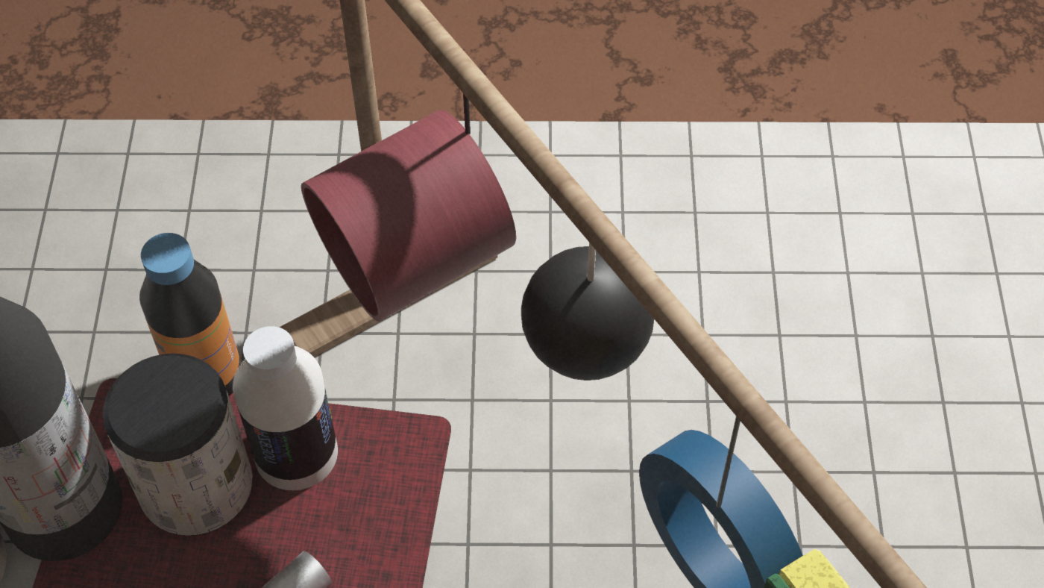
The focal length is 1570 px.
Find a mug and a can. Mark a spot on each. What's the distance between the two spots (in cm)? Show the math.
Mug: pixel (410, 213), depth ≈ 78.7 cm
Can: pixel (179, 443), depth ≈ 91.8 cm
Difference in the image plane ≈ 19.3 cm
Depth difference = 91.8 - 78.7 = 13.1 cm
Straight-line distance = sqrt(difference in the image plane^2 + depth difference^2) = sqrt(19.3^2 + 13.1^2) = 23.3 cm
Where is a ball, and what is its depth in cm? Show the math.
Pixel: (583, 318)
Edge pixels: (537, 269), (622, 370)
Span in the image = sqrt((622 - 537)^2 + (370 - 269)^2) = 132 px
Physical span ≈ 6.4 cm
Distance from the camera = focal length * physical span / span in the image = 1570 * 6.4 / 132 = 76.1 cm
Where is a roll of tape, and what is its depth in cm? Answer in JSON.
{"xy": [735, 514], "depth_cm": 74.6}
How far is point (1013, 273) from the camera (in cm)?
111.8
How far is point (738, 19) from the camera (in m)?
2.261
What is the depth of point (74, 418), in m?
0.913
